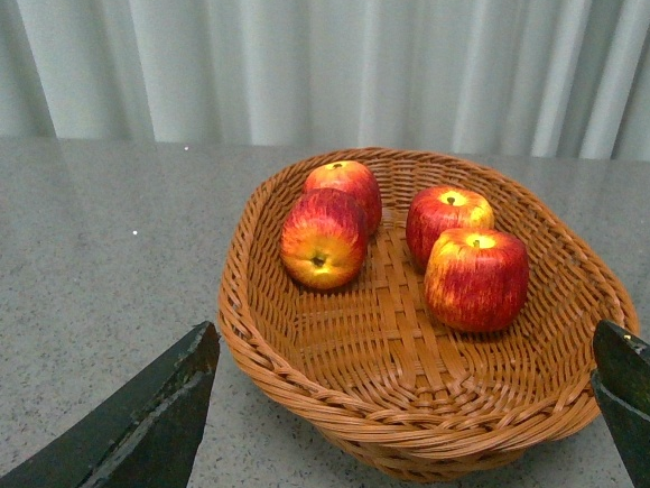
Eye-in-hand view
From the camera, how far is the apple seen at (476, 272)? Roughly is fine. About 27 cm.
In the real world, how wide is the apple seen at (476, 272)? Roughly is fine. Around 6 cm across.
